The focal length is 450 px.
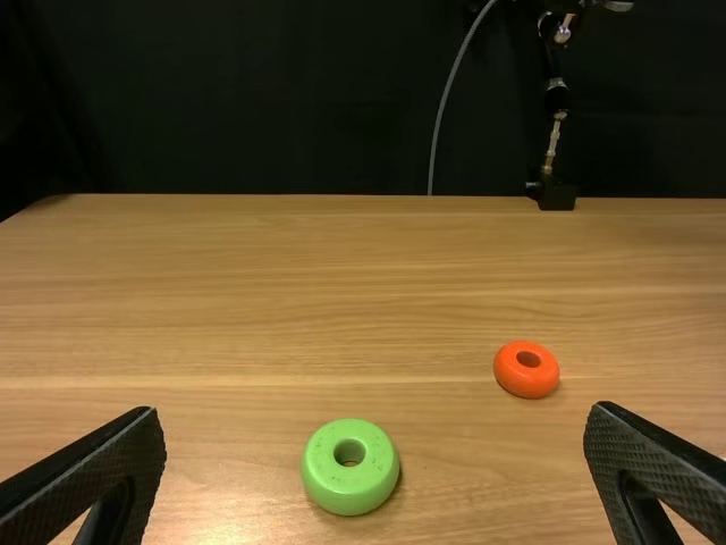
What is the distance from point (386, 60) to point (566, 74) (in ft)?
0.874

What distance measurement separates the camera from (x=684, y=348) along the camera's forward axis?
1.136ft

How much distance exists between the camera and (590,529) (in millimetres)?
222

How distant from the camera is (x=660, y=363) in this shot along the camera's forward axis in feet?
1.083

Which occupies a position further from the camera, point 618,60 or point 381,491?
point 618,60

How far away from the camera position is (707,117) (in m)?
0.677

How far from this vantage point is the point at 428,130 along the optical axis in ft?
2.189

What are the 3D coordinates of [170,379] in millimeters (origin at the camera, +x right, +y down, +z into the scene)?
(-136, 76, 305)

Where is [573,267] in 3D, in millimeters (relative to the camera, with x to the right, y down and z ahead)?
(212, -3, 454)

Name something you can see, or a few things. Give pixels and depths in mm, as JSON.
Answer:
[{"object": "table", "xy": [227, 308], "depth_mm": 380}]

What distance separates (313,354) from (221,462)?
4.04 inches

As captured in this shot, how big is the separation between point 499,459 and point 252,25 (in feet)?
1.946

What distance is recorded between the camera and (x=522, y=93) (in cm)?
64.0

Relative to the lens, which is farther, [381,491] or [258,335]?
[258,335]

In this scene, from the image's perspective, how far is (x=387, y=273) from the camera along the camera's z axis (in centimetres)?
43.5

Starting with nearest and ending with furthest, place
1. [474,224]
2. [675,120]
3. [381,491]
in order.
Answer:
[381,491] < [474,224] < [675,120]

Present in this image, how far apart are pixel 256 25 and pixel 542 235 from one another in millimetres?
459

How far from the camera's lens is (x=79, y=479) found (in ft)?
0.205
